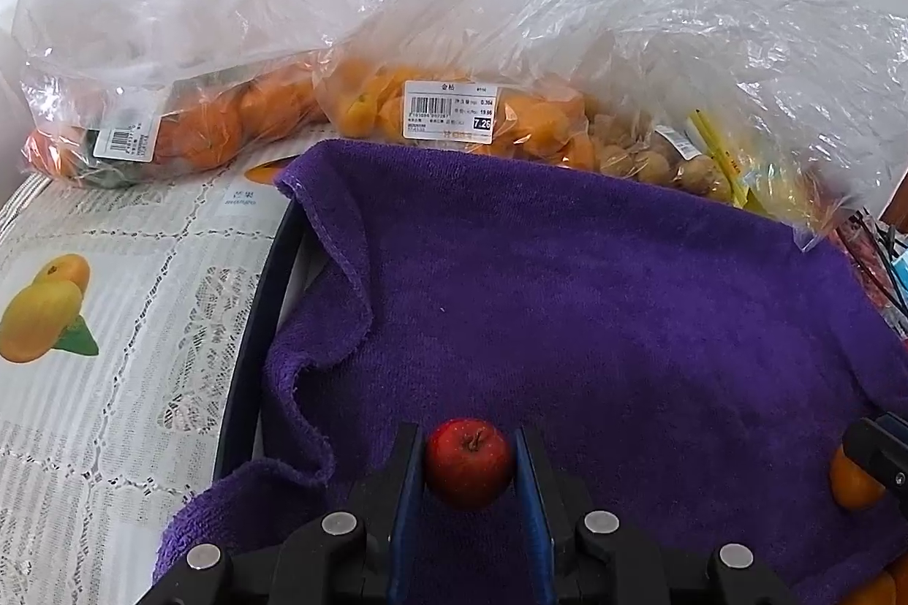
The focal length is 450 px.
(1) Is there more horizontal room between the purple towel @ (692, 364) and the left edge of the photo than between it and the right edge?
(A) no
(B) yes
Solution: B
(2) Suppose the image is mirrored so that its top and bottom trade places. Is the purple towel @ (692, 364) then on the right or left side?
(A) left
(B) right
Solution: B
